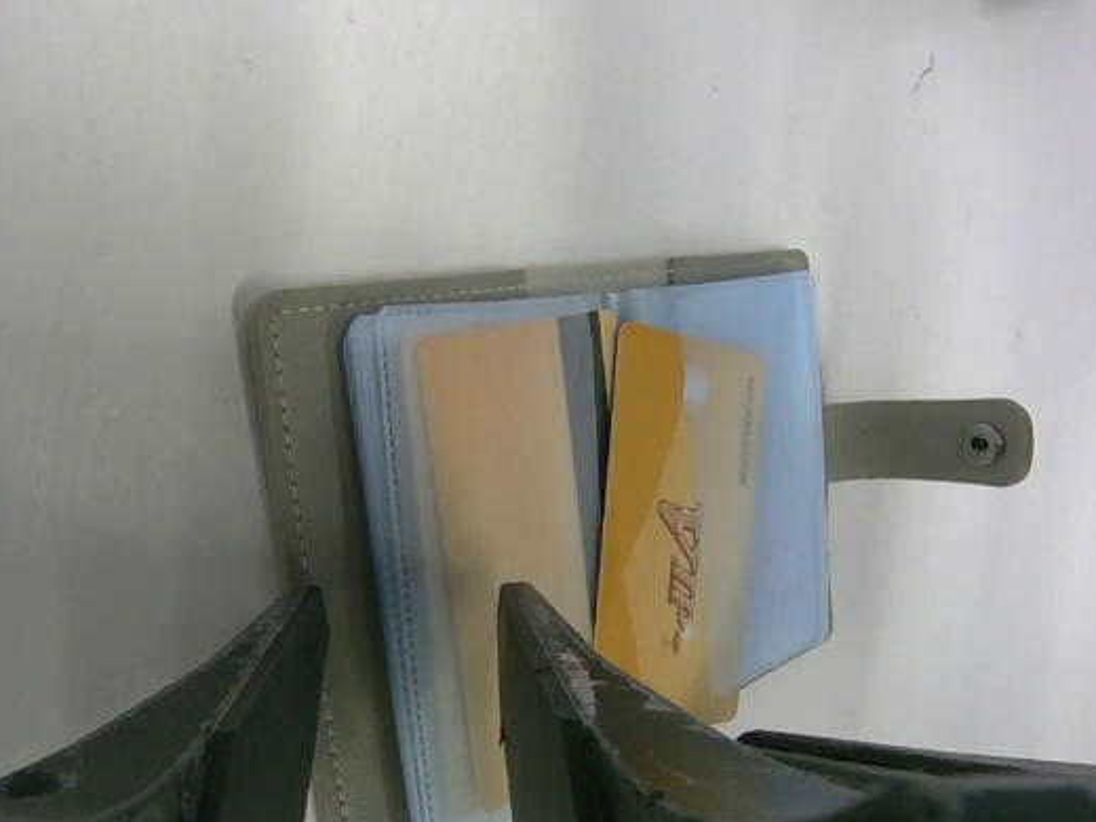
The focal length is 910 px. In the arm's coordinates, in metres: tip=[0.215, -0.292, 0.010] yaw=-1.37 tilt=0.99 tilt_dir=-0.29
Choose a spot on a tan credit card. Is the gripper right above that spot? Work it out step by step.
Tan credit card: pixel (490, 367)
Where the gripper would land: (396, 603)
Error right in the image ≈ 0.018 m
Error up in the image ≈ 0.039 m
Image right, in the arm's axes = (cos(yaw), sin(yaw)) = (cos(-1.37), sin(-1.37)) = (0.199, -0.980)
Image up, in the arm's axes = (-sin(yaw), cos(yaw)) = (0.980, 0.199)
Move = error right × image right + error up × image up = 0.018 × (0.199, -0.980) + 0.039 × (0.980, 0.199) = (0.042, -0.010) m
New position = tip + move = (0.215, -0.292) + (0.042, -0.010) = (0.257, -0.302) m
Distance to move = √(0.042² + (-0.010)²) = 0.043 m
Lined up (within 0.02 m)? 0.043 ≥ 0.02, so no
